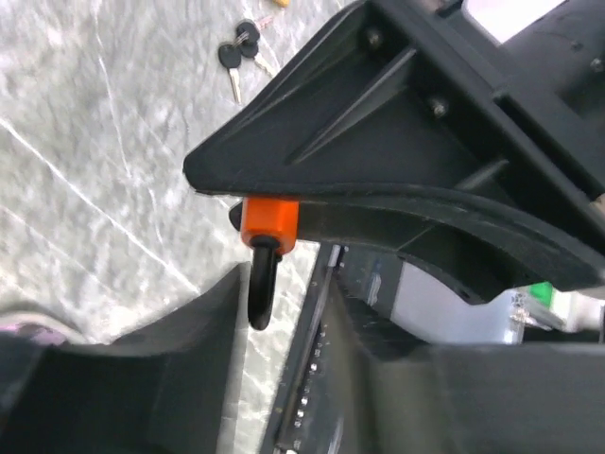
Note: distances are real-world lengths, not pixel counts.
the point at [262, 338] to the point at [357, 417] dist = 33.1 centimeters
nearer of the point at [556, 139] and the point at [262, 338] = the point at [556, 139]
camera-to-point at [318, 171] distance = 11.1 centimeters
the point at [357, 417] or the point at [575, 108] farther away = the point at [575, 108]
